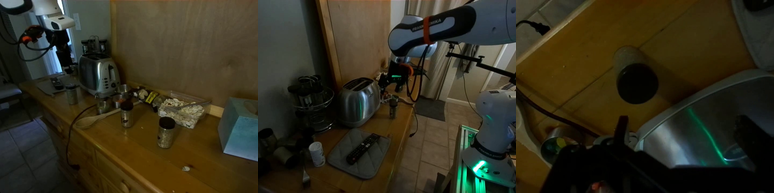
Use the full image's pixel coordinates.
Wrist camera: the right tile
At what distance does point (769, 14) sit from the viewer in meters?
0.288

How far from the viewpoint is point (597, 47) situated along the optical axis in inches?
10.76

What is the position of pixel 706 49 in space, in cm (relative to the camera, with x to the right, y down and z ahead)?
(9.4, -7.3, 30.2)

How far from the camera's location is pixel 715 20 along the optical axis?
0.285 metres

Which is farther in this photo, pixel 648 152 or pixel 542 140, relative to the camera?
pixel 542 140

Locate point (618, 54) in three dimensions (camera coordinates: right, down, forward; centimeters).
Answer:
(-3.5, -5.6, 26.3)

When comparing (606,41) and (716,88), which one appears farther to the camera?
(716,88)

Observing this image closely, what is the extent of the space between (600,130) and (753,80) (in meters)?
0.251

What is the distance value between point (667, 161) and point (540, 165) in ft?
0.742

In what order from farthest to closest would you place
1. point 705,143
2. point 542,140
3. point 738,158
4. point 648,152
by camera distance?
point 542,140
point 648,152
point 705,143
point 738,158

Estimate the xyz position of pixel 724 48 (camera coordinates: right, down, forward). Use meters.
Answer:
(0.123, -0.075, 0.305)

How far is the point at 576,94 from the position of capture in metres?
0.298

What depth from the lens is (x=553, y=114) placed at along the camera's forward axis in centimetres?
27.9

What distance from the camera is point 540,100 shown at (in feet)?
0.955

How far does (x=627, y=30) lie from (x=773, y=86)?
21.8cm

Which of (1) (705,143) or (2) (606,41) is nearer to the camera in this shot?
(1) (705,143)

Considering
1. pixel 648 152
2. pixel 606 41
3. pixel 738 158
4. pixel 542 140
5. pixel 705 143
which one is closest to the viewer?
pixel 738 158

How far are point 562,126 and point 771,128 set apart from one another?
29.2 centimetres

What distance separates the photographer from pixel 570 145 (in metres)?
0.108

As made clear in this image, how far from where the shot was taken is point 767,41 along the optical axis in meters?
0.304

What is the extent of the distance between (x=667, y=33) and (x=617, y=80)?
12.1 centimetres

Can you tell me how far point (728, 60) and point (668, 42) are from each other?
0.105 meters

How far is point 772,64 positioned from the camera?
320 mm
